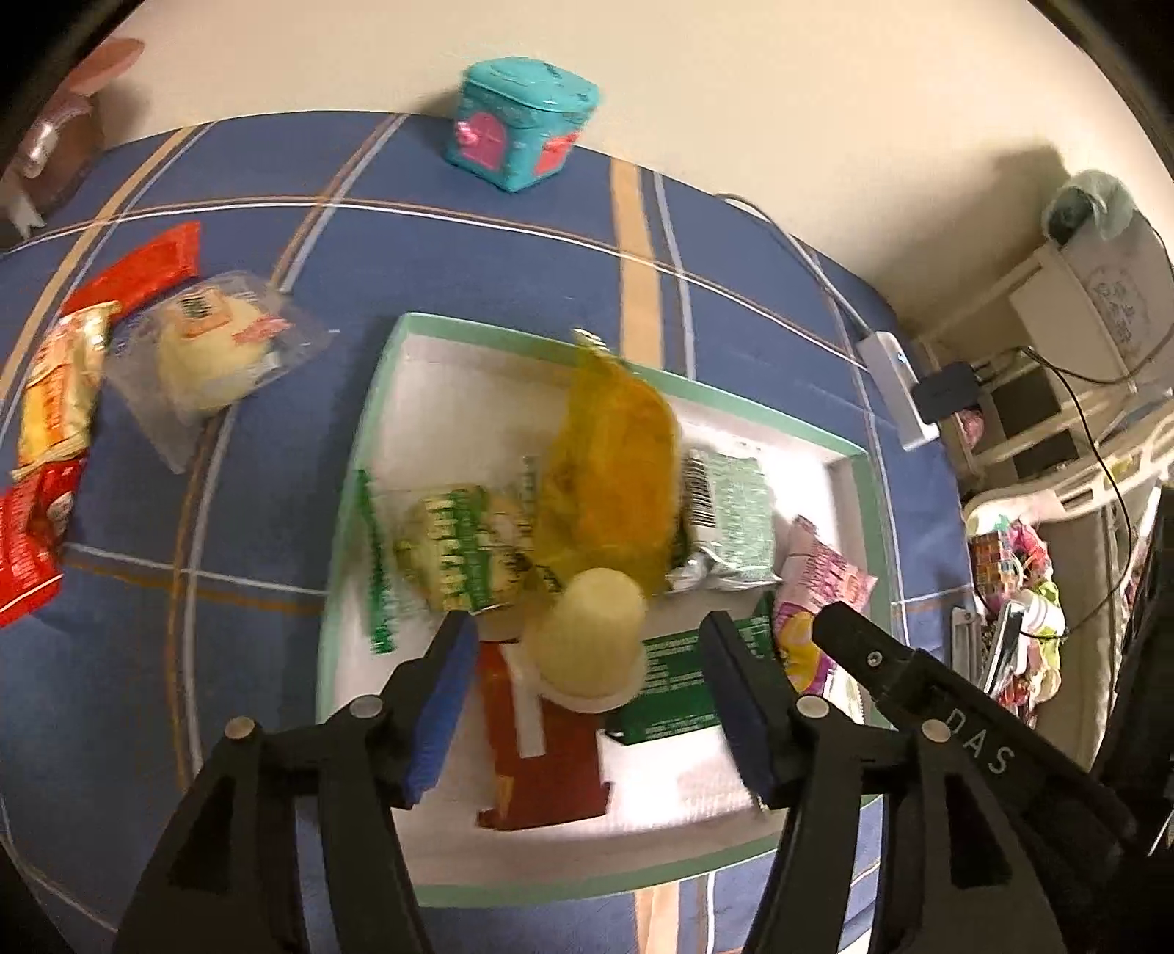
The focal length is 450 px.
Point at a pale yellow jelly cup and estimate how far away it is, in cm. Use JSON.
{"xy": [588, 635], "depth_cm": 13.8}
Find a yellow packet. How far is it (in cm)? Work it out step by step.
Pixel: (610, 478)
Opposite edges: (541, 459), (681, 478)
Size in pixels = sqrt((681 - 541)^2 + (478 - 459)^2) = 141 px
Physical size ≈ 5.4 cm
Depth = focal length * physical size / size in pixels = 450 * 5.4 / 141 = 17.2 cm
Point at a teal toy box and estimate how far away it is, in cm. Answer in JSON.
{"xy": [522, 122], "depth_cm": 20.0}
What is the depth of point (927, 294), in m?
0.436
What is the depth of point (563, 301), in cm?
23.6
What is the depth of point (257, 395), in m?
0.161
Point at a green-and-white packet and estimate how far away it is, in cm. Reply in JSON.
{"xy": [731, 514], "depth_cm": 19.8}
